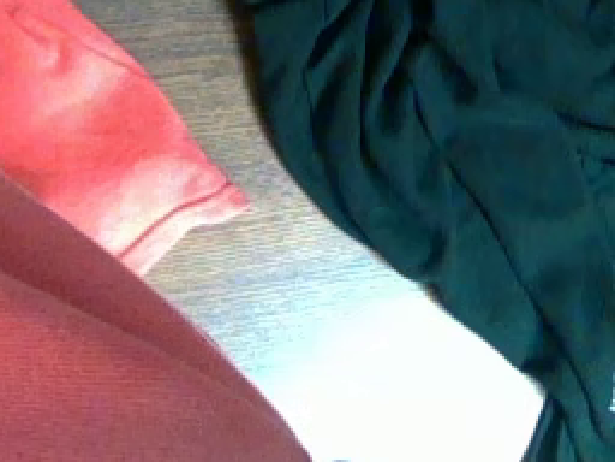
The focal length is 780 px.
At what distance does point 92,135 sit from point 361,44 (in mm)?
135

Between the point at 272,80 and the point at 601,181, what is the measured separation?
19.6cm

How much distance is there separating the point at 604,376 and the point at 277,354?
7.08 inches

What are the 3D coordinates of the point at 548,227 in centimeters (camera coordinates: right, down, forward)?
(12.9, -0.2, 41.7)

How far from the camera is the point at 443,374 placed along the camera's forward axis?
1.385ft

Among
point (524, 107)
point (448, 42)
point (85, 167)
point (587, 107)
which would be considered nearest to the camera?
point (85, 167)

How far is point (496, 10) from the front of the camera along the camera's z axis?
400 millimetres

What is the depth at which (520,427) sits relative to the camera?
438 mm

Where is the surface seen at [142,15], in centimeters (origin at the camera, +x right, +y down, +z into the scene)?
(-7.8, -10.1, 36.6)

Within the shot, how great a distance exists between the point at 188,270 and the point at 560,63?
0.228 m

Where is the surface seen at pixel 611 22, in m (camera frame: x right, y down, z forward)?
(0.170, -0.116, 0.434)

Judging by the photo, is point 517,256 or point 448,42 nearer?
point 448,42

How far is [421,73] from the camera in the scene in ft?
1.265

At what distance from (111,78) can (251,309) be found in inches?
5.16

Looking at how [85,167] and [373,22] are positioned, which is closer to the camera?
[85,167]

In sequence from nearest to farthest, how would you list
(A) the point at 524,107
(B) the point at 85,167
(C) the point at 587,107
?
(B) the point at 85,167 < (A) the point at 524,107 < (C) the point at 587,107

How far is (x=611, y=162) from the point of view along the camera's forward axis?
1.434 ft

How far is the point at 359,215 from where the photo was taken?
38.9cm

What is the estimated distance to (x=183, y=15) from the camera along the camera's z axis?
0.371 m

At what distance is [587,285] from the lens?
0.427m

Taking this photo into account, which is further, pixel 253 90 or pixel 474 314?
pixel 474 314

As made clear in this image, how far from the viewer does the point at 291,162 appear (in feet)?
1.266
